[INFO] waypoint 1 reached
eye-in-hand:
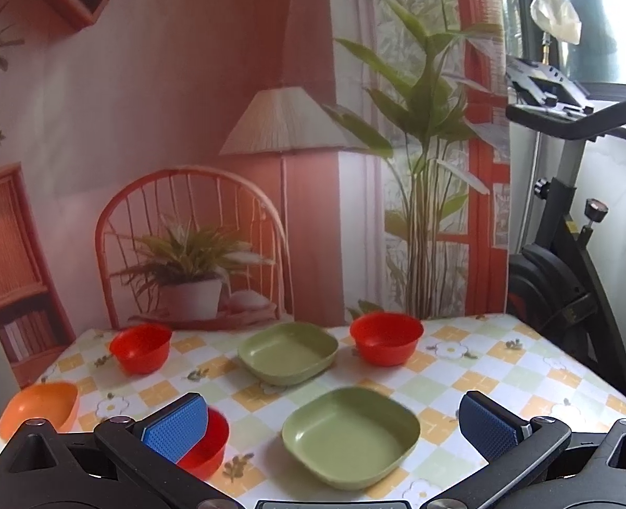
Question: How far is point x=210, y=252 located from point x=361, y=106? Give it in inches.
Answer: 16.6 inches.

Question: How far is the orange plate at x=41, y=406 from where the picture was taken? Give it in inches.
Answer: 19.5 inches.

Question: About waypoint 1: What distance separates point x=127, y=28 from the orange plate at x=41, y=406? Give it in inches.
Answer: 27.3 inches.

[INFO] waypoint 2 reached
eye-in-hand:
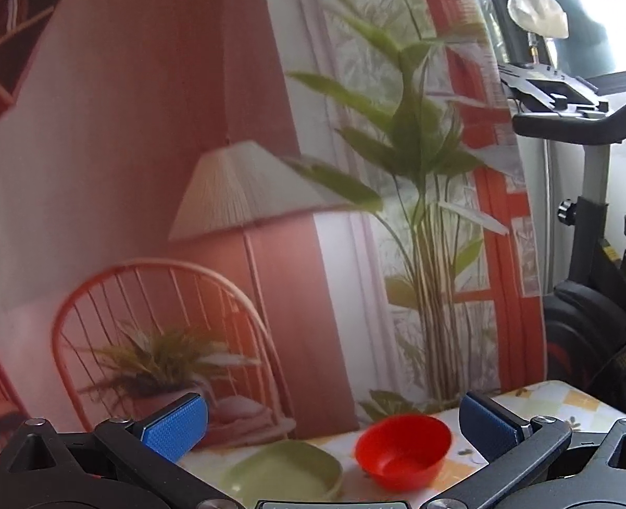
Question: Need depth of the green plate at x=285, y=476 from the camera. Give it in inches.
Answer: 17.9 inches.

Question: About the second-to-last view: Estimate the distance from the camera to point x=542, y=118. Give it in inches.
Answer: 21.1 inches.

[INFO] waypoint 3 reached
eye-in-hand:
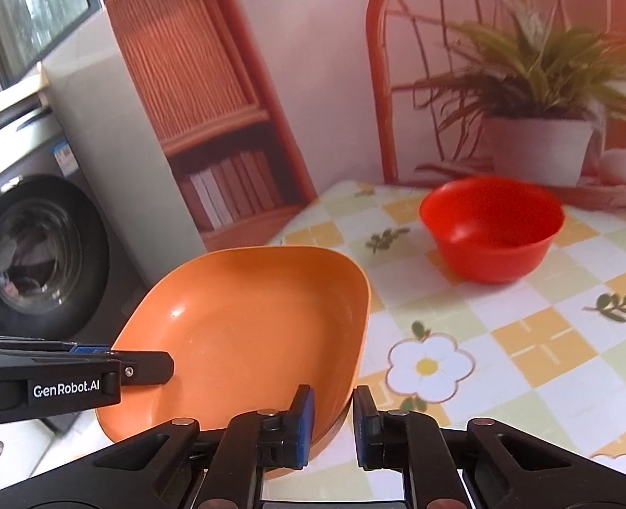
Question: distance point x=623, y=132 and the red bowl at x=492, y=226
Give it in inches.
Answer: 9.7 inches.

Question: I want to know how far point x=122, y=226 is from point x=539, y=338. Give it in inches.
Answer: 50.9 inches.

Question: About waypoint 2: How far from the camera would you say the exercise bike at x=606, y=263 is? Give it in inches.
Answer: 22.5 inches.

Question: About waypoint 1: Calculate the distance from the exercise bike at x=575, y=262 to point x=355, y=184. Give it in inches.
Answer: 20.5 inches.

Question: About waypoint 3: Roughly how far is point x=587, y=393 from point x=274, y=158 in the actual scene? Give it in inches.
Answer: 19.5 inches.

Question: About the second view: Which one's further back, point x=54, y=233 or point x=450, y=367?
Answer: Point x=450, y=367.

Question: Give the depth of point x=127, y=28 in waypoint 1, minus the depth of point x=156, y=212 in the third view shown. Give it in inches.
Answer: -21.0 inches.

